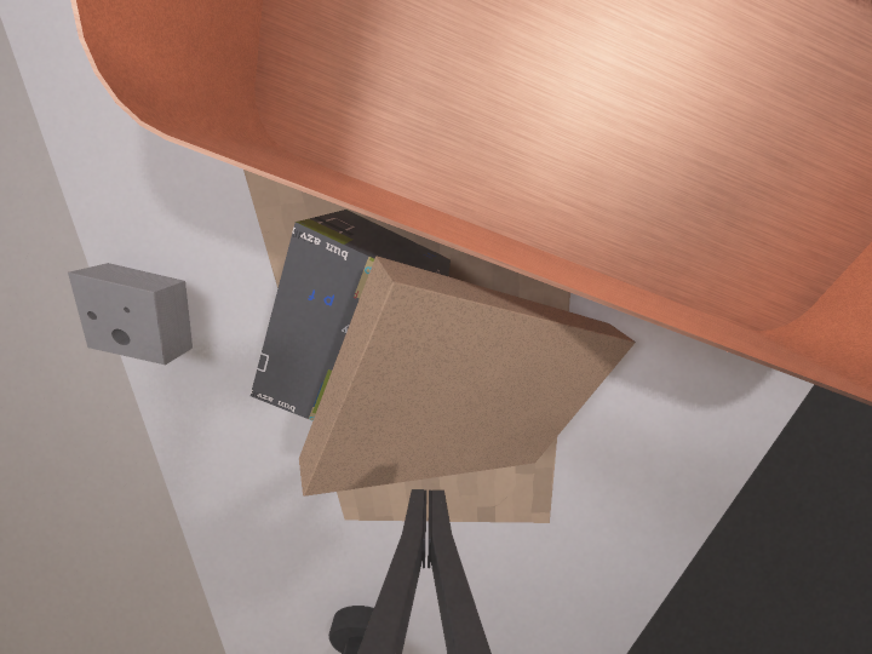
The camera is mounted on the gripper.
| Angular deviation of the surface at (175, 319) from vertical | 0 deg |
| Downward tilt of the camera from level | 65 deg |
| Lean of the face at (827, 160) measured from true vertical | 90 deg |
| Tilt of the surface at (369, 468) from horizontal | 31 deg |
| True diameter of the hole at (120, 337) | 1.4 centimetres |
